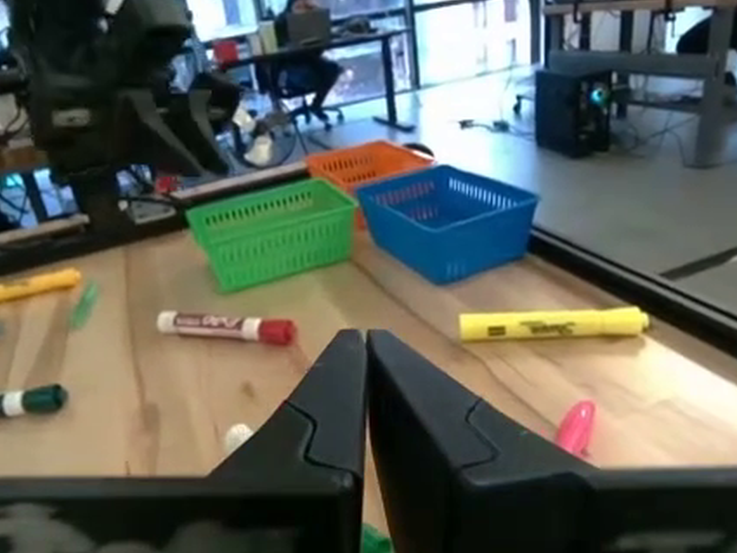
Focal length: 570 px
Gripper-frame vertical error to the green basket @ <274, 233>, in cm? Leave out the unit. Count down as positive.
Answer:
9.9
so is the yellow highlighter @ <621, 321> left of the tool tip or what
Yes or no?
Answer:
no
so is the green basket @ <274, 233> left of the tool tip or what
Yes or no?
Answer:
yes
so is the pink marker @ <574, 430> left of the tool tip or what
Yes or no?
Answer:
no
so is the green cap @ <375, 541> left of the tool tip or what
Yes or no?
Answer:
no
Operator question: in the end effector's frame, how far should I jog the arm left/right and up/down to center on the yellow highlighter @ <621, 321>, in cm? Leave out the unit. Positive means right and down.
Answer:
18.7, 11.0
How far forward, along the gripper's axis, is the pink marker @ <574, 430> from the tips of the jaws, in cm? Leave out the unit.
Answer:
15.2
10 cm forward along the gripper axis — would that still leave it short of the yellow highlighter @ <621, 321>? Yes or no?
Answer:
yes
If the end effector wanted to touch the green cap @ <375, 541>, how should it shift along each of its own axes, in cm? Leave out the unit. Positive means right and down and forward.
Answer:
1.4, 14.5, 9.1
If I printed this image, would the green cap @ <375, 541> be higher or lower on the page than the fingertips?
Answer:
lower
